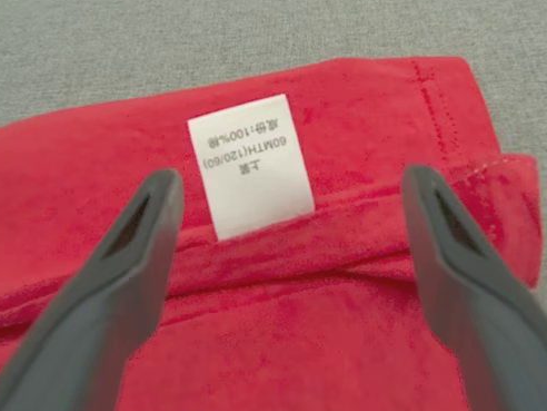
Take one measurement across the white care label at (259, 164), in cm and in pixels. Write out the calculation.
True span ≈ 2.7 cm
Edges: (202, 180), (302, 153)
Span in the image = sqrt((302 - 202)^2 + (180 - 153)^2) = 104 px
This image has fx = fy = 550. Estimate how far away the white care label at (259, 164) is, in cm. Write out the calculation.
Depth = focal length * true span / span in the image = 550 * 2.7 / 104 = 14.3 cm
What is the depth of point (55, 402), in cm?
6.3
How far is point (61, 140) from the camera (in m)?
0.182
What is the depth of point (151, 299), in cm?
8.7
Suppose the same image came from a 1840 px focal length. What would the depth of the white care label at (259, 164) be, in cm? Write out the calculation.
Depth = focal length * true span / span in the image = 1840 * 2.7 / 104 = 47.8 cm
